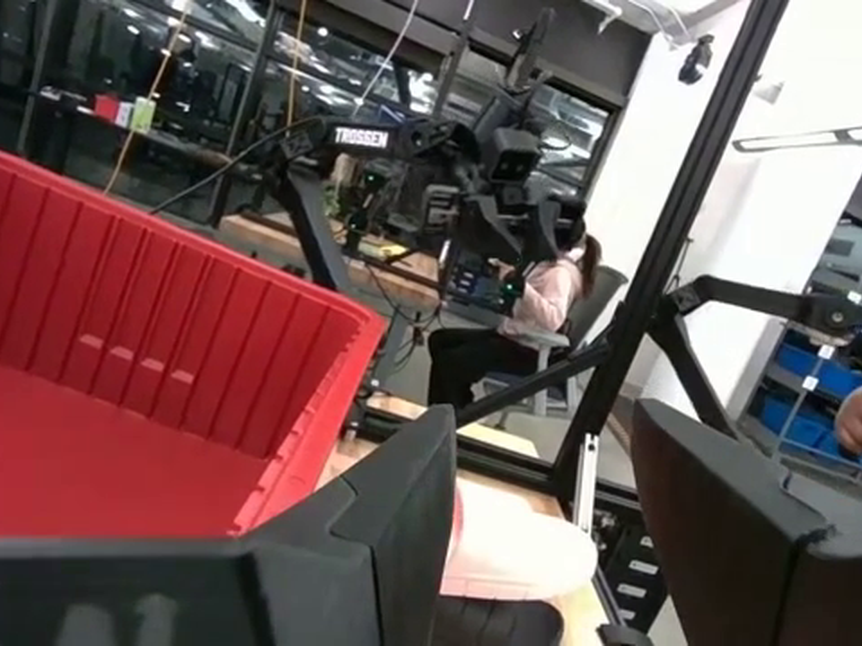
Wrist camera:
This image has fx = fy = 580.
Along the gripper's pointing direction, would the black slide at (478,621) lie beyond a 37cm advance? Answer yes or no. -> No
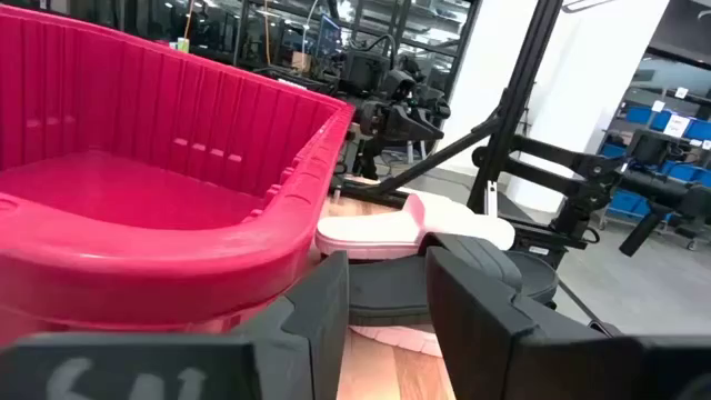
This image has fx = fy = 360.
Along the gripper's pointing direction, would the pink slide at (381,237) lie beyond a 60cm advance? Answer yes or no. -> No
